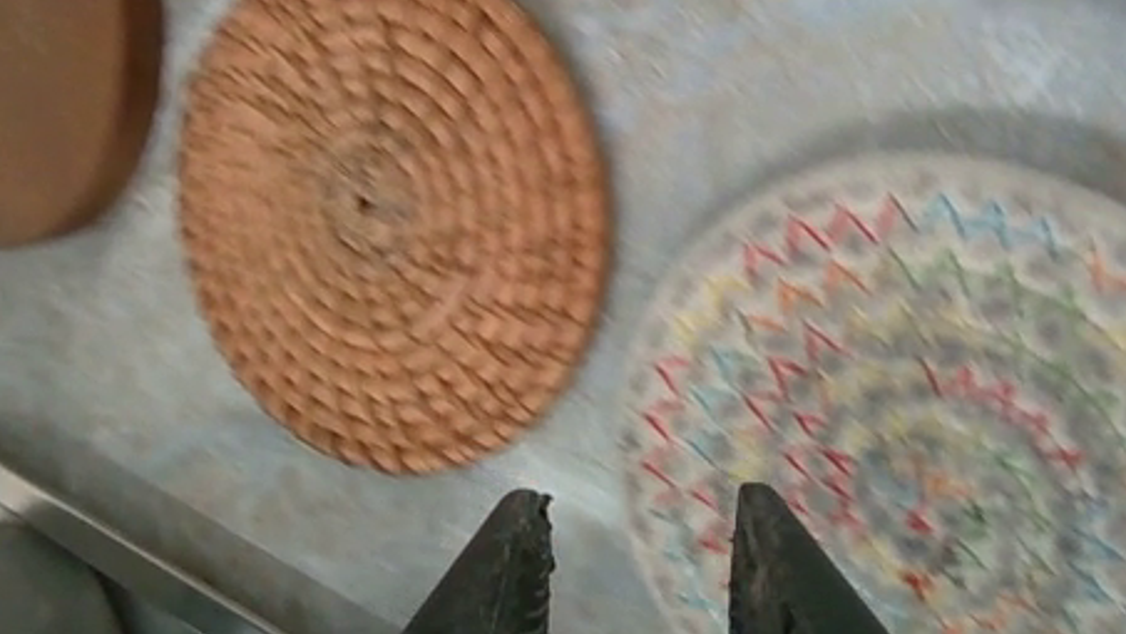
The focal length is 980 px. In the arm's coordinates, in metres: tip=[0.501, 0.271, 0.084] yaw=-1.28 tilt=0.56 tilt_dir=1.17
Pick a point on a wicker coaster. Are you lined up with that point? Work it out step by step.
Wicker coaster: pixel (396, 205)
Spot straight below the gripper: (822, 361)
Gap right in the picture ≈ -0.085 m
Gap up in the picture ≈ 0.020 m
Picture right, in the arm's axes = (cos(yaw), sin(yaw)) = (cos(-1.28), sin(-1.28)) = (0.287, -0.958)
Picture up, in the arm's axes = (-sin(yaw), cos(yaw)) = (0.958, 0.287)
Move = gap right × picture right + gap up × picture up = -0.085 × (0.287, -0.958) + 0.020 × (0.958, 0.287) = (-0.005, 0.087) m
Target = tip + move = (0.501, 0.271) + (-0.005, 0.087) = (0.496, 0.358) m
Distance to move = √((-0.005)² + 0.087²) = 0.087 m
Lined up (within 0.02 m)? 0.087 ≥ 0.02, so no
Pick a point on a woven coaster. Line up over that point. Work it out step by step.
Woven coaster: pixel (1015, 406)
Spot straight below the gripper: (822, 361)
Gap right in the picture ≈ 0.029 m
Gap up in the picture ≈ -0.004 m
Picture right, in the arm's axes = (cos(yaw), sin(yaw)) = (cos(-1.28), sin(-1.28)) = (0.287, -0.958)
Picture up, in the arm's axes = (-sin(yaw), cos(yaw)) = (0.958, 0.287)
Move = gap right × picture right + gap up × picture up = 0.029 × (0.287, -0.958) + (-0.004) × (0.958, 0.287) = (0.004, -0.029) m
Target = tip + move = (0.501, 0.271) + (0.004, -0.029) = (0.505, 0.242) m
Distance to move = √(0.004² + (-0.029)²) = 0.029 m
Lined up before the move (within 0.02 m)? 0.029 ≥ 0.02, so no
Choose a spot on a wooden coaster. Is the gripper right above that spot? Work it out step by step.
Wooden coaster: pixel (8, 1)
Spot straight below the gripper: (822, 361)
Gap right in the picture ≈ -0.193 m
Gap up in the picture ≈ 0.064 m
Picture right, in the arm's axes = (cos(yaw), sin(yaw)) = (cos(-1.28), sin(-1.28)) = (0.287, -0.958)
Picture up, in the arm's axes = (-sin(yaw), cos(yaw)) = (0.958, 0.287)
Move = gap right × picture right + gap up × picture up = -0.193 × (0.287, -0.958) + 0.064 × (0.958, 0.287) = (0.006, 0.203) m
Target = tip + move = (0.501, 0.271) + (0.006, 0.203) = (0.507, 0.474) m
Distance to move = √(0.006² + 0.203²) = 0.203 m
Lined up (within 0.02 m)? 0.203 ≥ 0.02, so no
